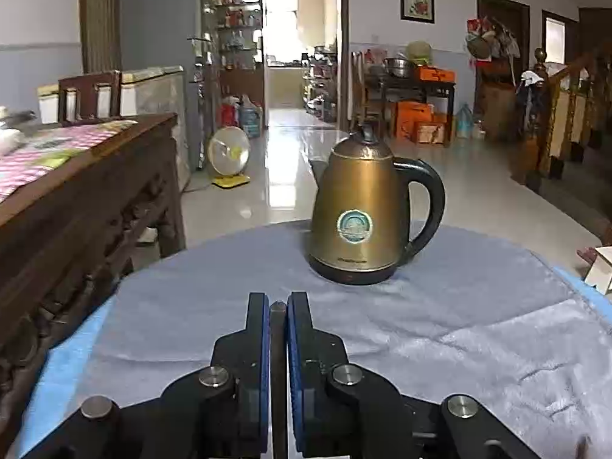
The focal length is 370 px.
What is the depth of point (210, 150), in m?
2.585
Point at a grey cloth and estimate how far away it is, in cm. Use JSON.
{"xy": [476, 317], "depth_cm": 46.2}
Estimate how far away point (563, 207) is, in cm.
218.0
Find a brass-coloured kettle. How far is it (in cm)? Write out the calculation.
Pixel: (361, 240)
Edges: (321, 274), (398, 158)
Span in the image = √((398 - 321)² + (274 - 158)²) = 139 px
Physical span ≈ 21.6 cm
Distance from the camera = focal length · physical span / span in the image = 370 · 21.6 / 139 = 57.5 cm
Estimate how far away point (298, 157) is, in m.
3.341
